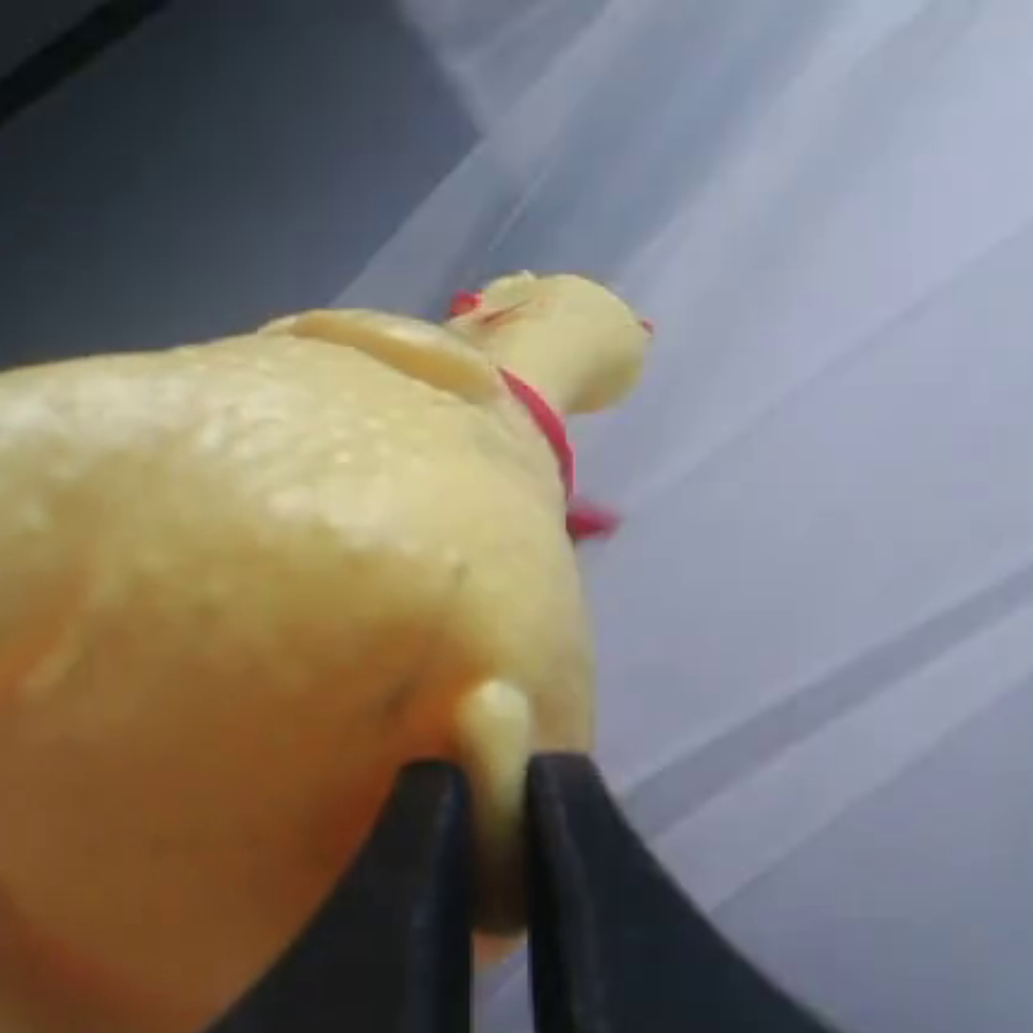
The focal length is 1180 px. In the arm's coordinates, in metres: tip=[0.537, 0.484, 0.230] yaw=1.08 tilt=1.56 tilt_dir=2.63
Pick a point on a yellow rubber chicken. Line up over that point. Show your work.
Yellow rubber chicken: pixel (201, 624)
Spot straight below the gripper: (501, 864)
Offset right in the image ~ -0.037 m
Offset up in the image ~ 0.007 m
Image right, in the arm's axes = (cos(yaw), sin(yaw)) = (cos(1.08), sin(1.08)) = (0.471, 0.882)
Image up, in the arm's axes = (-sin(yaw), cos(yaw)) = (-0.882, 0.471)
Move = offset right * image right + offset up * image up = -0.037 * (0.471, 0.882) + 0.007 * (-0.882, 0.471) = (-0.024, -0.029) m
Goal = tip + move = (0.537, 0.484) + (-0.024, -0.029) = (0.513, 0.455) m
Length of the move = sqrt((-0.024)**2 + (-0.029)**2) = 0.038 m
Lined up to begin with (within 0.02 m)? 0.038 >= 0.02, so no
